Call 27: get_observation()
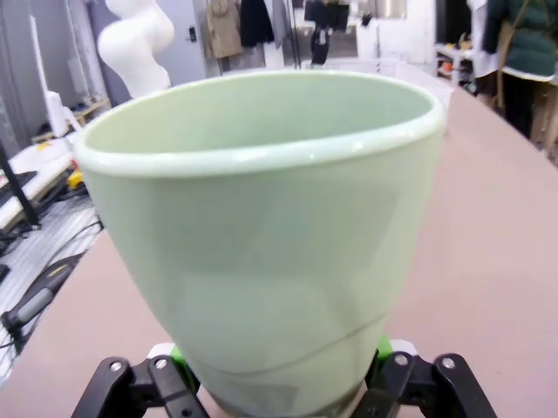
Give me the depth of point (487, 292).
In camera coordinates, point (487, 292) has a depth of 0.201 m.
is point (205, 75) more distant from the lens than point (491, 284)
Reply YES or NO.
YES
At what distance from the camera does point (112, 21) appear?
Point (112, 21) appears at a camera distance of 3.166 m.
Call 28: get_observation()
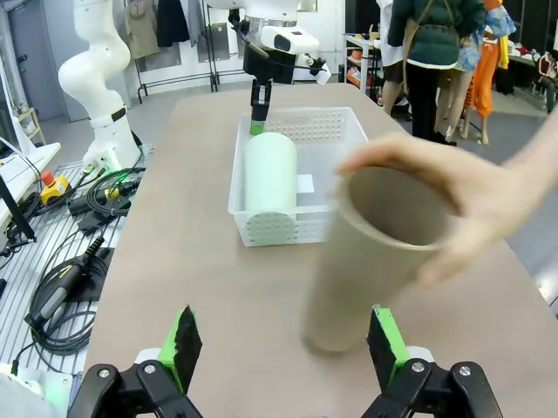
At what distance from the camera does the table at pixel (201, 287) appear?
Seen from the camera, the table at pixel (201, 287) lies at a depth of 0.379 m.
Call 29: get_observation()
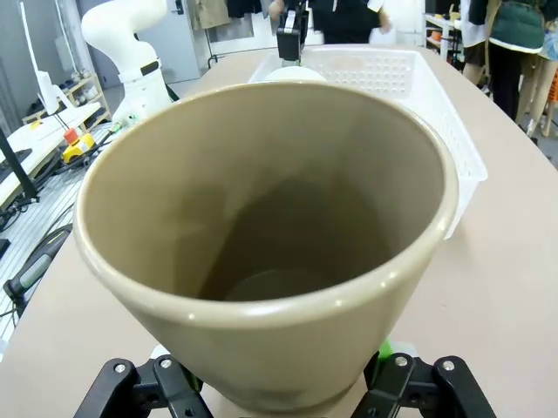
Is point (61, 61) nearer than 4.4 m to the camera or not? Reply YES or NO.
YES
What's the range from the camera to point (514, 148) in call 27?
Looking through the camera, point (514, 148) in call 27 is about 0.376 m away.
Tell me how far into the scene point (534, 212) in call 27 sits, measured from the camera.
Seen from the camera, point (534, 212) in call 27 lies at a depth of 0.262 m.
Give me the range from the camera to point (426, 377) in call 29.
The depth at point (426, 377) in call 29 is 0.086 m.
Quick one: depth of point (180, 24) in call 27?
The depth at point (180, 24) in call 27 is 3.005 m.
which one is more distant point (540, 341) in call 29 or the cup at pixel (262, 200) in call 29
In terms of distance to the camera, between point (540, 341) in call 29 and the cup at pixel (262, 200) in call 29 the larger belongs to point (540, 341) in call 29.
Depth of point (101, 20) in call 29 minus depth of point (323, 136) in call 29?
Behind point (323, 136) in call 29, at a greater camera distance, sits point (101, 20) in call 29, by 0.418 m.
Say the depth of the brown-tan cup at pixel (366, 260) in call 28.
The z-distance from the camera to the brown-tan cup at pixel (366, 260) in call 28 is 0.191 m.
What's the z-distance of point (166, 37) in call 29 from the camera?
In camera coordinates, point (166, 37) in call 29 has a depth of 3.119 m.
